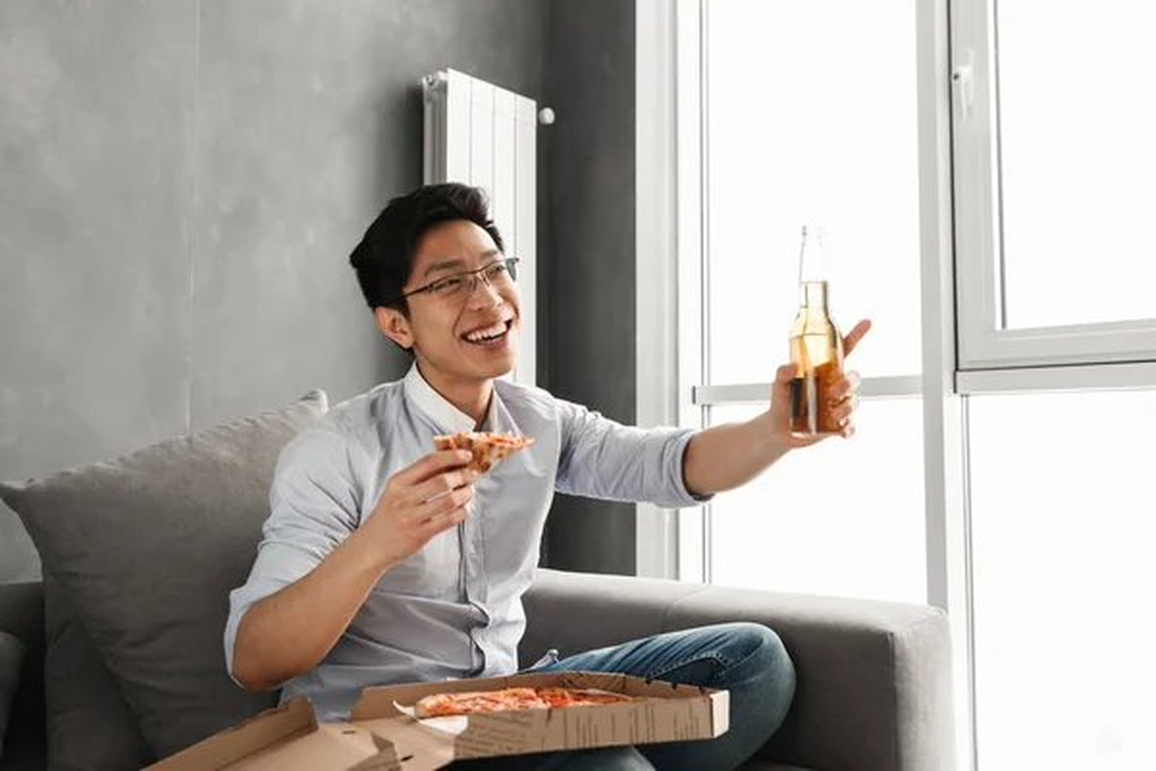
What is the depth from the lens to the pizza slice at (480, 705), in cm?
122.2
